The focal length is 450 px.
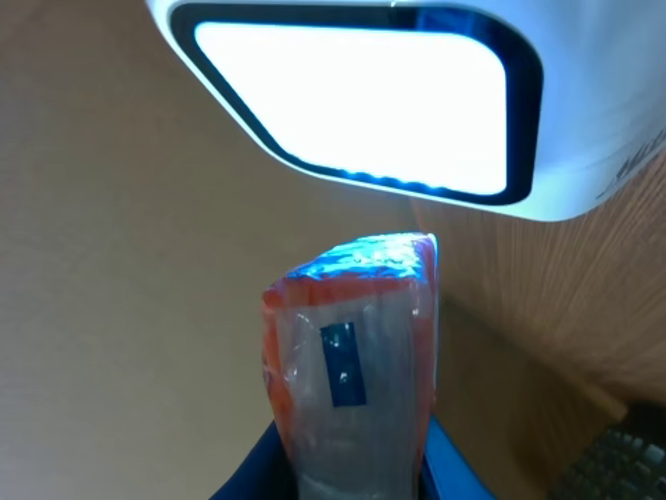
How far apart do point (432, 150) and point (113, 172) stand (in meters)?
0.163

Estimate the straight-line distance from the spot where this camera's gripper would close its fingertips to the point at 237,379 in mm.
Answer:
365

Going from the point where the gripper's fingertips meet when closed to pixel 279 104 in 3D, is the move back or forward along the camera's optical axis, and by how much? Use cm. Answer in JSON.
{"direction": "forward", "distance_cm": 3.2}

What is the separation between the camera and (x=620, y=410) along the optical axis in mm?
643

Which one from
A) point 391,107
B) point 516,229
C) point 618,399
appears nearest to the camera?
point 391,107

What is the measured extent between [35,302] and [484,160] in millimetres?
220

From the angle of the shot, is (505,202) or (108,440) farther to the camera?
(108,440)

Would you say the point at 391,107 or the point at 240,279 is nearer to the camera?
the point at 391,107

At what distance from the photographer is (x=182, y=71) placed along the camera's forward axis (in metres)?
0.213

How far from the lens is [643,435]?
466 mm

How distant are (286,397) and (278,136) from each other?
0.097 m

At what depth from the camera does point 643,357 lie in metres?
0.373

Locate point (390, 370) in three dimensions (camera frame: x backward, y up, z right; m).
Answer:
(-0.068, -0.018, 0.009)

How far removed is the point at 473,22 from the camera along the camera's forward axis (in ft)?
0.244

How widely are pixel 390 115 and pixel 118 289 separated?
8.23 inches

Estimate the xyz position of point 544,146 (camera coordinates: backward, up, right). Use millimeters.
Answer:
(-97, 23, 47)

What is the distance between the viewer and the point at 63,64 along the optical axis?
6.89 inches

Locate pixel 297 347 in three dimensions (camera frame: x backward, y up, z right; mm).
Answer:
(-70, -15, -5)

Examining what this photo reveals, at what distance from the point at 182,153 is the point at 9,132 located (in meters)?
0.078

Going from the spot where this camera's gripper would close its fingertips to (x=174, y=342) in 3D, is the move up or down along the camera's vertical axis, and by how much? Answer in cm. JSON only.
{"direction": "down", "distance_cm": 3.1}

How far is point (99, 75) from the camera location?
7.36 inches

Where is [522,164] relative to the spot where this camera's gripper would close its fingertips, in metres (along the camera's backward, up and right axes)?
(-0.011, 0.055, 0.040)

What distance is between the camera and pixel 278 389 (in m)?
0.072

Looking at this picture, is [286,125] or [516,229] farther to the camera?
[516,229]

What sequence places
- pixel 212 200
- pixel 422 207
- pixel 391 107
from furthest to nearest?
pixel 422 207
pixel 212 200
pixel 391 107

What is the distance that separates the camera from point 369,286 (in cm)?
6.9
